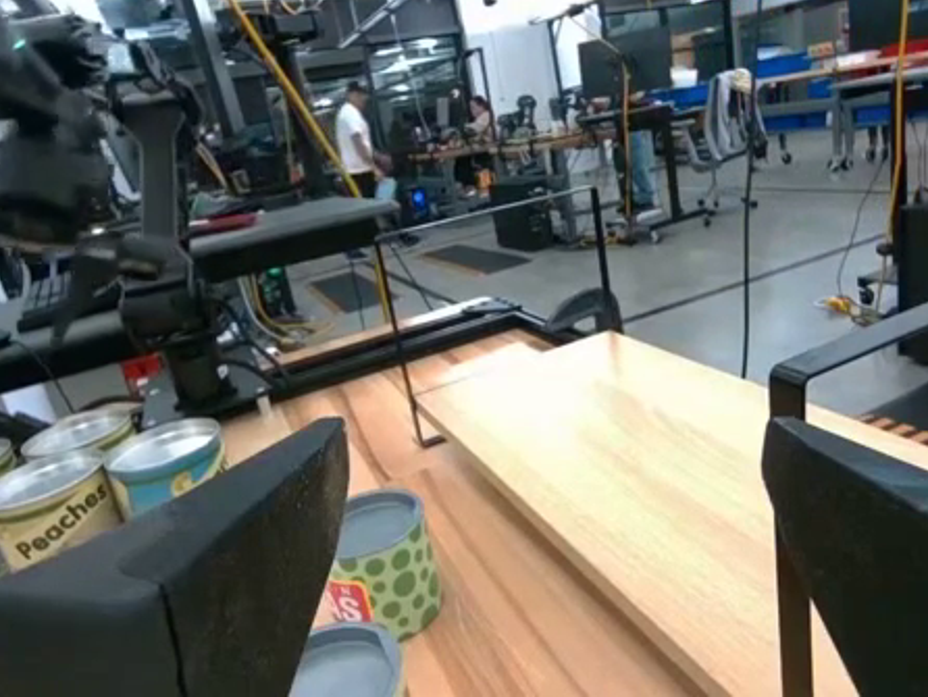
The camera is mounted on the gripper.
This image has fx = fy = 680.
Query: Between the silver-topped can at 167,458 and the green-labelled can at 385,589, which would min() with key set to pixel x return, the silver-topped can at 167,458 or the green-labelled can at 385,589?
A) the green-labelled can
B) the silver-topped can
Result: B
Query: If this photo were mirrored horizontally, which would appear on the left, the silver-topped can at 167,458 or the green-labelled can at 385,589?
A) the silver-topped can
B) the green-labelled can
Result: B
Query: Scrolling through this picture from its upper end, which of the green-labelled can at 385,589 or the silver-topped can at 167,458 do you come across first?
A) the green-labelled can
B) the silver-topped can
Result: B
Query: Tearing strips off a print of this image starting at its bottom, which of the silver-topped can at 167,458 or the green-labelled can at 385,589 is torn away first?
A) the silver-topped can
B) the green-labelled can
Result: B
